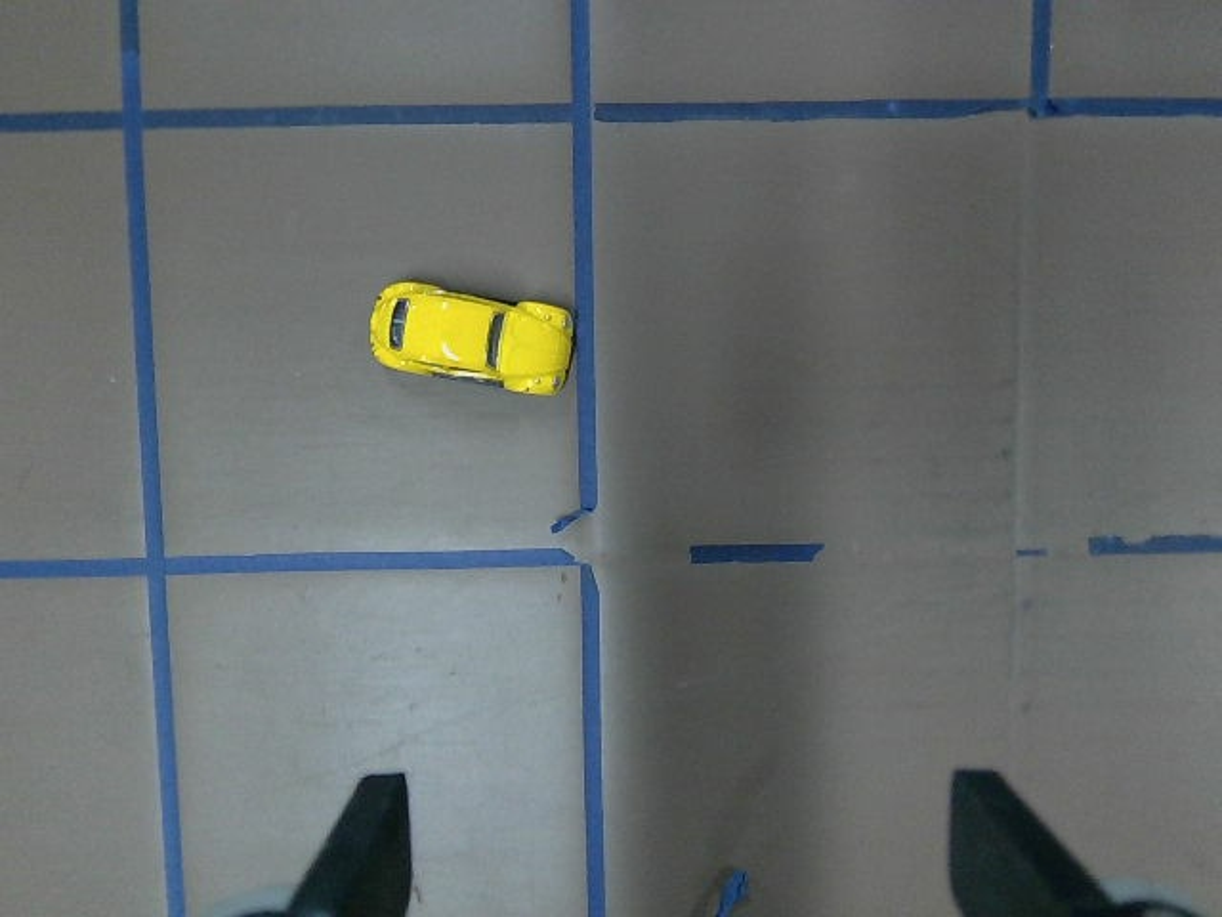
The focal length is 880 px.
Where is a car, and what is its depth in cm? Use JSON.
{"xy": [430, 329], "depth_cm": 45.2}
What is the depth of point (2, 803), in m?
0.503
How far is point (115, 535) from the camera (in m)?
0.492
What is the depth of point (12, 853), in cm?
50.6
